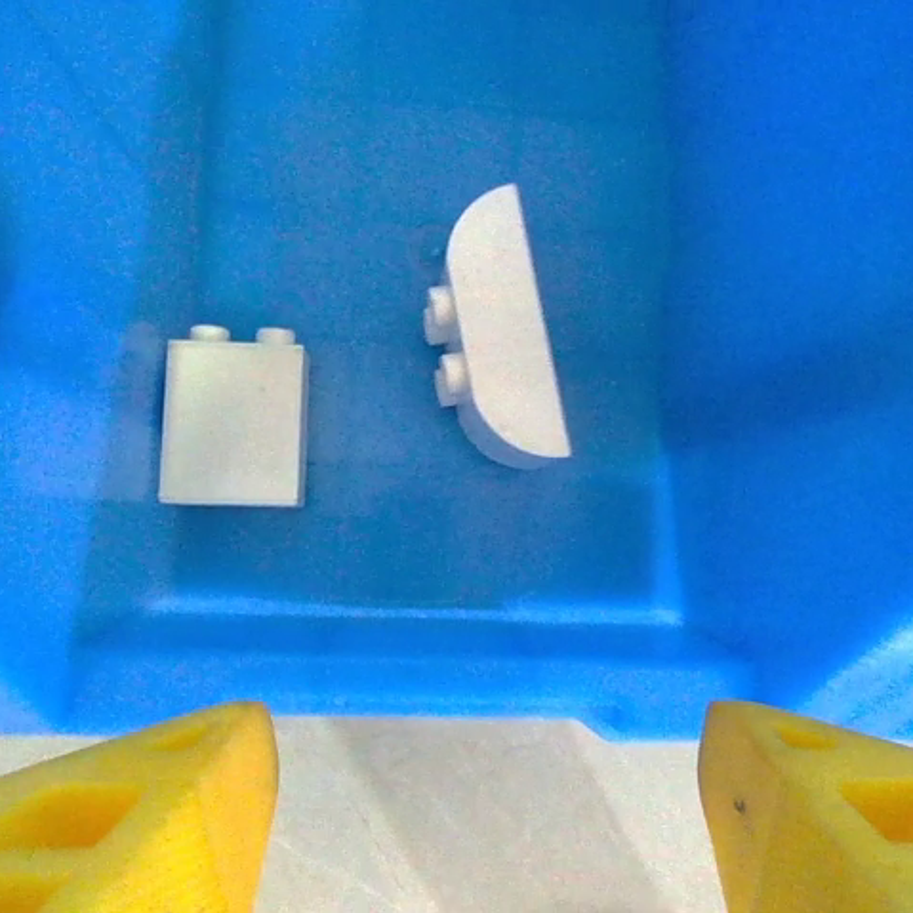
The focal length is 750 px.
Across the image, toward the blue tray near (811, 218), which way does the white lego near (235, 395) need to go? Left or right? Right
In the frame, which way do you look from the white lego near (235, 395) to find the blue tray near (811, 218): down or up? Up
